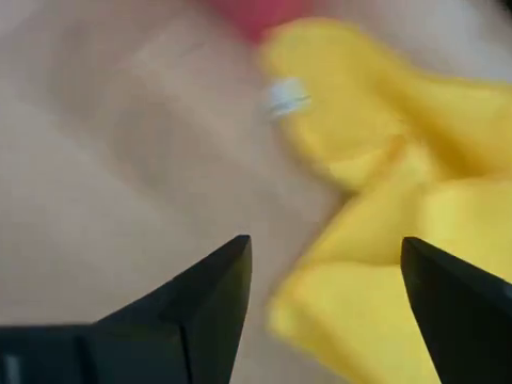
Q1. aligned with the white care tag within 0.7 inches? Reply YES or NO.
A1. NO

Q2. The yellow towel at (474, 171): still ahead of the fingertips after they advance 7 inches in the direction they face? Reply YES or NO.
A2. NO

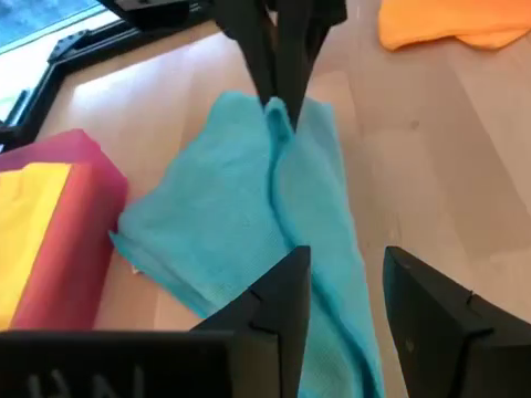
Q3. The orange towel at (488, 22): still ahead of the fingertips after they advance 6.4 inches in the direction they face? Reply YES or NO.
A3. YES

